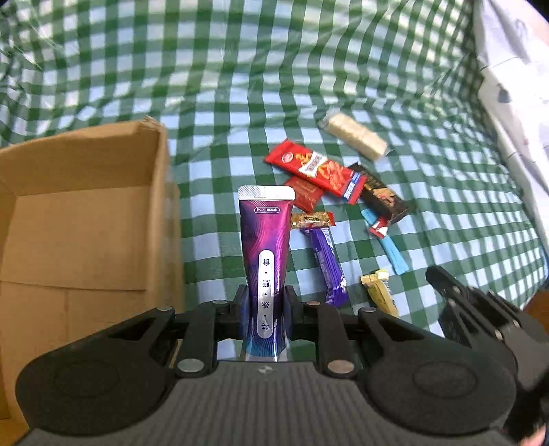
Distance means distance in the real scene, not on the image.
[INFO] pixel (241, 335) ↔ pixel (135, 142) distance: 21.4cm
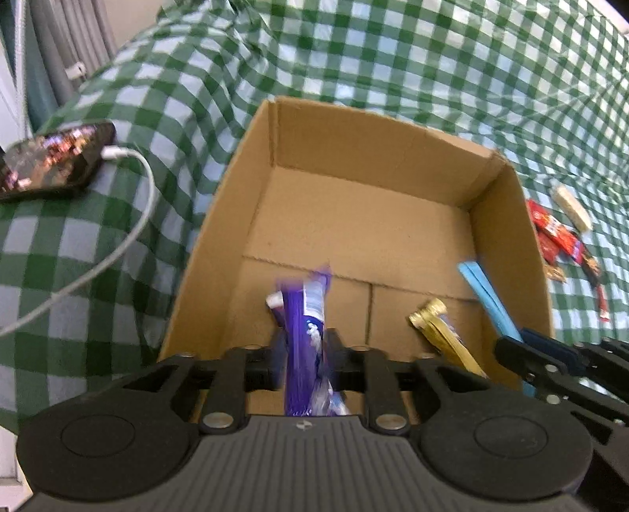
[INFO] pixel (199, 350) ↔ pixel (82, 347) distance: 9.1cm
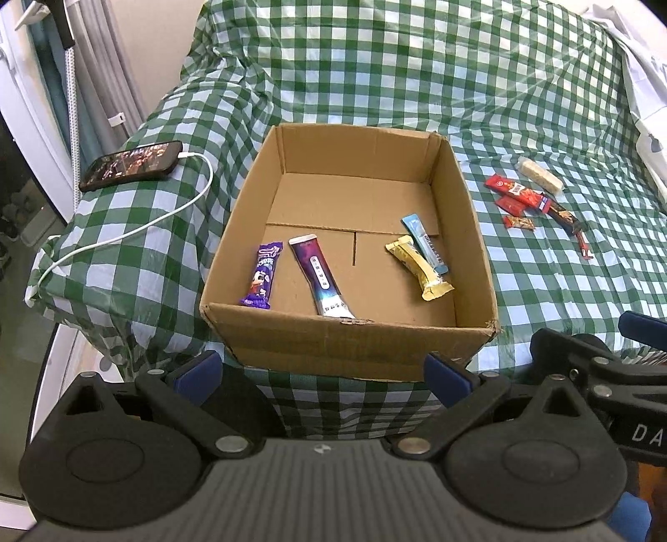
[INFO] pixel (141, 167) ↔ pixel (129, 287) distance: 17.6cm
